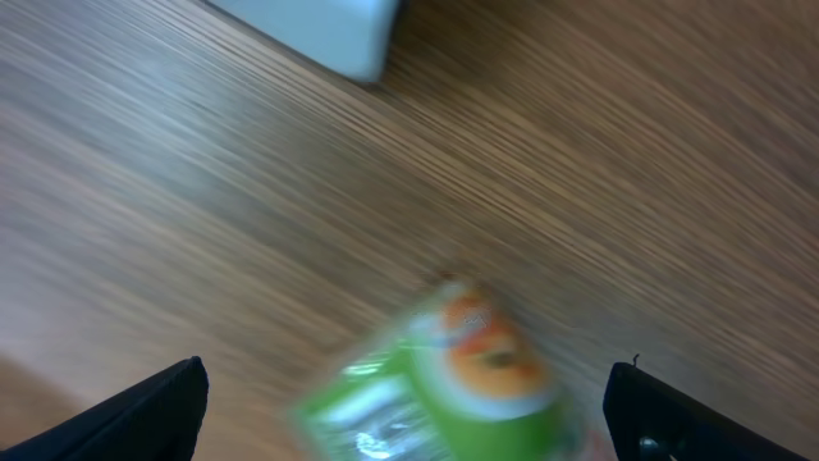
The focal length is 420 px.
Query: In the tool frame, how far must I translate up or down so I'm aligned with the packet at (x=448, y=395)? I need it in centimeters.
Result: down by 5.1
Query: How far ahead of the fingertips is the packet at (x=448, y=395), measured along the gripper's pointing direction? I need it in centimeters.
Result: 4.5
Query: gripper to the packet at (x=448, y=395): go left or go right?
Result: right
